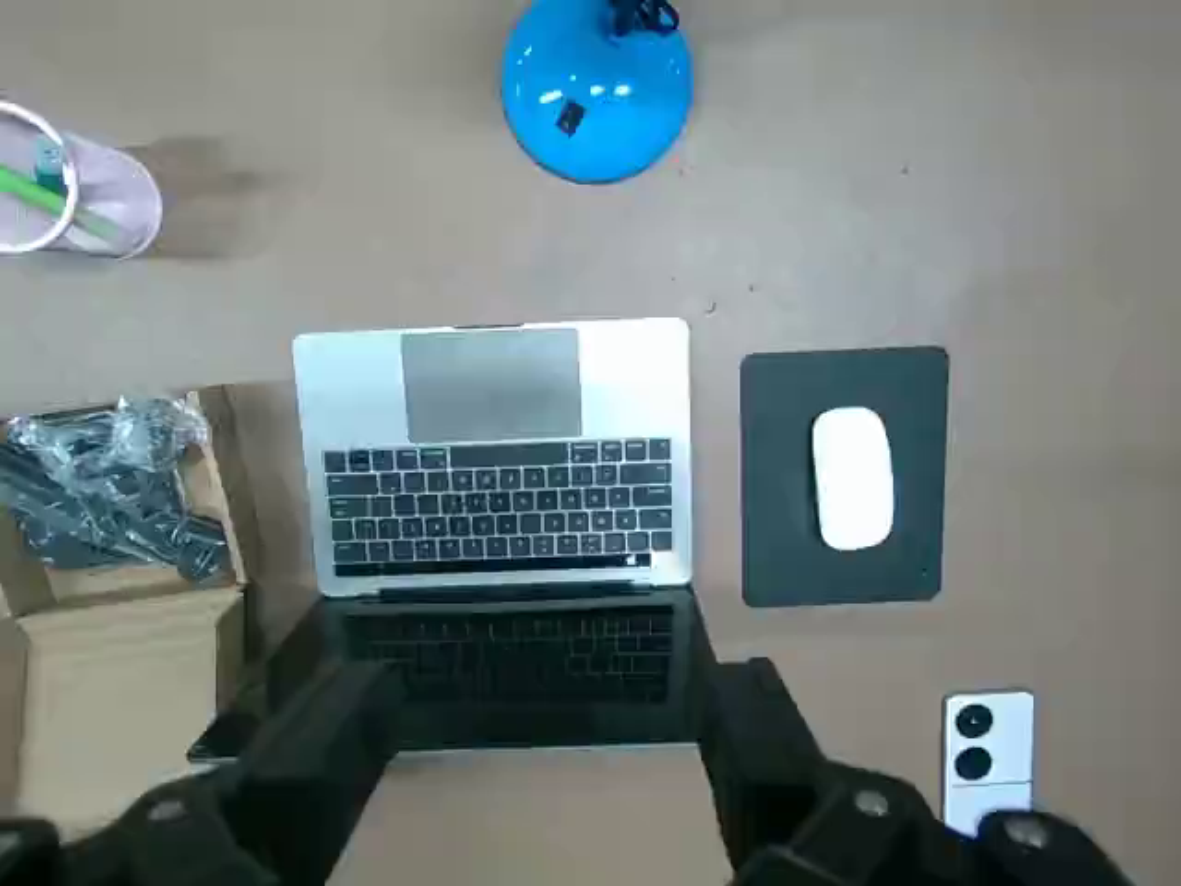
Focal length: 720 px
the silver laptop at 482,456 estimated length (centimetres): 30.4
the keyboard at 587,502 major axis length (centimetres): 27.2
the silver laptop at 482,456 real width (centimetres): 20.5
